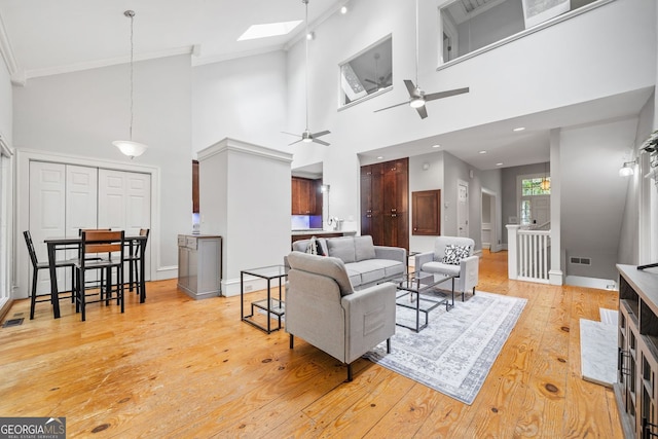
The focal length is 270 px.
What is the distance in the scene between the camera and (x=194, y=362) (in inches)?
86.5

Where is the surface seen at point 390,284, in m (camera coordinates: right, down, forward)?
(0.50, 0.53, 2.24)

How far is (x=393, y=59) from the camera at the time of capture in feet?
18.1

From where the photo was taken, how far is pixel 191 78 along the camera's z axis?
5719 mm

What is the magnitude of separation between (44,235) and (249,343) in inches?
156

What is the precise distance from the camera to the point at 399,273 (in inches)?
171

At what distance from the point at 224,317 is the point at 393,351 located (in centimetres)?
200

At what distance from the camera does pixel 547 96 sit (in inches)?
147

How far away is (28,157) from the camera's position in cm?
390

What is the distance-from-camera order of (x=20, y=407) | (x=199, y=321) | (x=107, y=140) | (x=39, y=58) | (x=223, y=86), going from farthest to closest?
1. (x=223, y=86)
2. (x=107, y=140)
3. (x=39, y=58)
4. (x=199, y=321)
5. (x=20, y=407)

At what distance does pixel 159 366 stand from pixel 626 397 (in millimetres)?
3047

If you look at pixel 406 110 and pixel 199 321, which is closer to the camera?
pixel 199 321

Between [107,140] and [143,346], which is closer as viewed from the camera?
[143,346]

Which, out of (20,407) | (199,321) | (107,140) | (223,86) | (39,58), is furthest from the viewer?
(223,86)

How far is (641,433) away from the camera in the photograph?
114cm

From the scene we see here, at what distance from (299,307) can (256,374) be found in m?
0.56

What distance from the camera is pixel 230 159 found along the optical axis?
398 cm

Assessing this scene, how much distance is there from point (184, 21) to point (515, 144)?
6.52 meters

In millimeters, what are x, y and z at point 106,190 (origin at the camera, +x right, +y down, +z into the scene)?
(-3785, -490, 4625)

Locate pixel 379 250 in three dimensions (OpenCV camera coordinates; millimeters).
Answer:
(896, 543, 4789)

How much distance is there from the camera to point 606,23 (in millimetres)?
3352

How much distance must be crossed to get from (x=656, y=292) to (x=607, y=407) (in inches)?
38.5

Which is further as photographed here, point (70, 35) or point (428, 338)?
point (70, 35)
